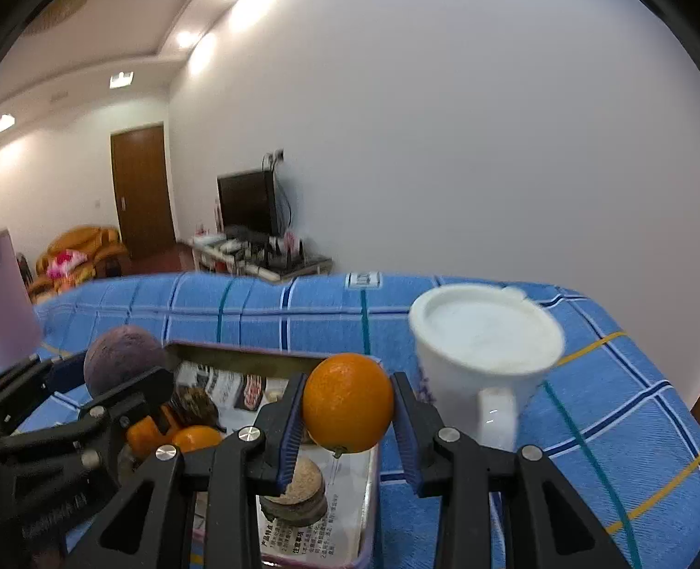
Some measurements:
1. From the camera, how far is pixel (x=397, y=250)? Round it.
about 4 feet
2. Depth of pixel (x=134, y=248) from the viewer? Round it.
about 11 feet
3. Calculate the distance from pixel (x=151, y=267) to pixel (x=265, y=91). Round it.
about 9 feet
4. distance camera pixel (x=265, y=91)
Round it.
about 5 feet
